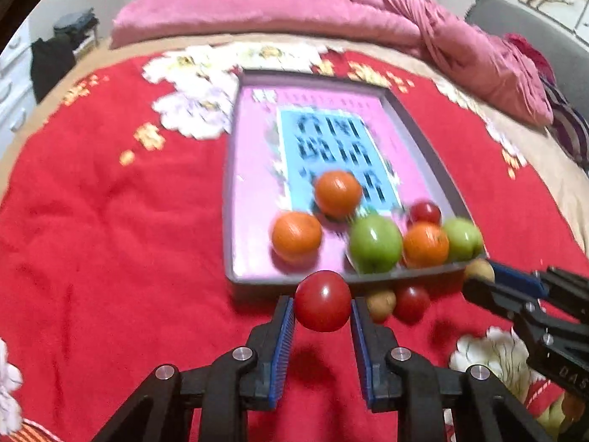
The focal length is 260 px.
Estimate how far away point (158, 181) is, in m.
0.204
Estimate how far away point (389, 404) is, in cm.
6.5
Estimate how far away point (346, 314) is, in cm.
11.6
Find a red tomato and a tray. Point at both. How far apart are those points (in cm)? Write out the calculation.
Red tomato: pixel (323, 306), depth ≈ 11.1 cm
Tray: pixel (263, 284), depth ≈ 15.5 cm
Difference across the image ≈ 3.7 cm
Depth difference = 15.5 - 11.1 = 4.4 cm
Straight-line distance = sqrt(difference across the image^2 + depth difference^2) = sqrt(3.7^2 + 4.4^2) = 5.7 cm
